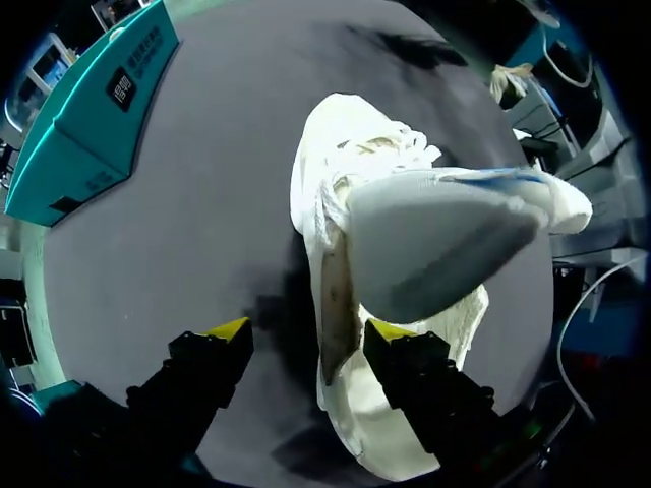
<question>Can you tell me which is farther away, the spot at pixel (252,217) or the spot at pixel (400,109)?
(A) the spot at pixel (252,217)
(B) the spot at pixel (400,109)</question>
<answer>(B) the spot at pixel (400,109)</answer>
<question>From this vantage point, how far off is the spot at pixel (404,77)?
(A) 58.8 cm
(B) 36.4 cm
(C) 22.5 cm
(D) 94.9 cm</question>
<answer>(C) 22.5 cm</answer>
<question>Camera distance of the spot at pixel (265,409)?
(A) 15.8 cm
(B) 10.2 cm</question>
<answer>(A) 15.8 cm</answer>
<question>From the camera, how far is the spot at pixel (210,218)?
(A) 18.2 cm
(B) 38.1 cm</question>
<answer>(A) 18.2 cm</answer>
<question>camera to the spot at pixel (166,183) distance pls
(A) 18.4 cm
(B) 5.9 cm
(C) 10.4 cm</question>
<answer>(A) 18.4 cm</answer>
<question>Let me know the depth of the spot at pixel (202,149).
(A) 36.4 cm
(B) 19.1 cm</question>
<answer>(B) 19.1 cm</answer>
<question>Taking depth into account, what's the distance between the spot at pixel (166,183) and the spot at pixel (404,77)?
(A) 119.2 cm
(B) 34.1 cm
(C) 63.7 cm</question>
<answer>(B) 34.1 cm</answer>
